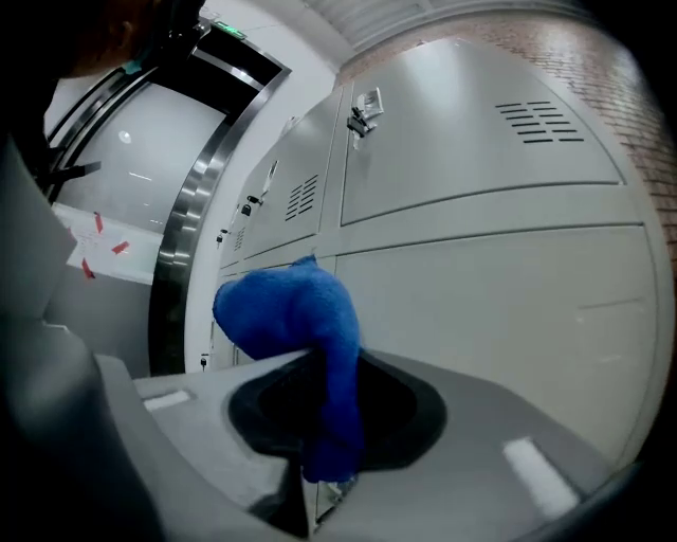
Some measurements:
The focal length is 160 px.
Q: In this picture, how far from the camera is the cloth located at column 291, row 318?
A: 99 mm
Q: In this picture, how far from the camera is the door located at column 486, row 307?
A: 74 mm
Q: In this picture, how far from the camera is the surface at column 256, row 182?
A: 451 mm
